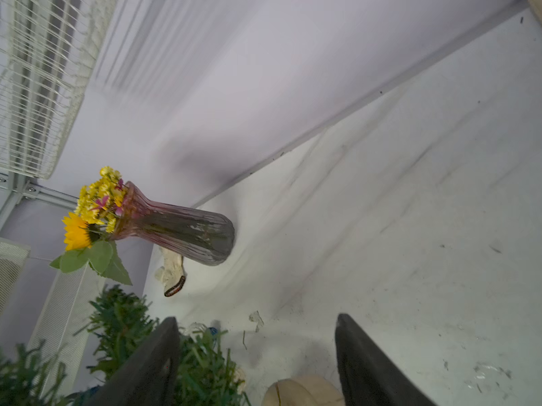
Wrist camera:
How far away from the viewer does the surface at 4,14 sit in millimeters? Leave out the unit.

259

From where the camera stands, is the surface at 50,317 or the surface at 52,73 closer?

surface at 52,73

The surface at 27,75 is how far from the camera in millimeters? Leave out the unit.

304

